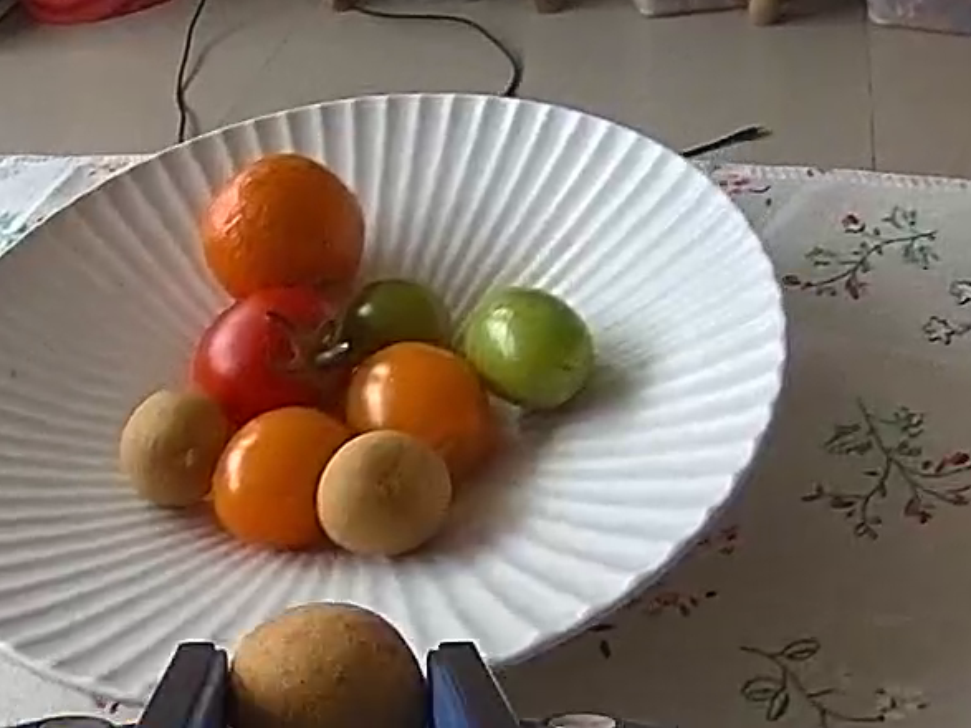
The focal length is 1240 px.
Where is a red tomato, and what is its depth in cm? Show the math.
Pixel: (255, 356)
Opposite edges: (192, 371), (324, 340)
Apparent span = √((324 − 192)² + (371 − 340)²) = 136 px
Real span ≈ 3.3 cm
Distance = focal length × real span / apparent span = 1240 × 3.3 / 136 = 30.1 cm
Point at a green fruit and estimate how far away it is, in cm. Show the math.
Pixel: (521, 341)
Opposite edges: (480, 305), (579, 390)
Apparent span = √((579 − 480)² + (390 − 305)²) = 130 px
Real span ≈ 2.9 cm
Distance = focal length × real span / apparent span = 1240 × 2.9 / 130 = 27.7 cm
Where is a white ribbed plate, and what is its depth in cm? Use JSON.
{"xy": [25, 528], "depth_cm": 26.5}
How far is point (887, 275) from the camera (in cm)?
31.4
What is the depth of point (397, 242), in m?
0.331
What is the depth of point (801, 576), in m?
0.252
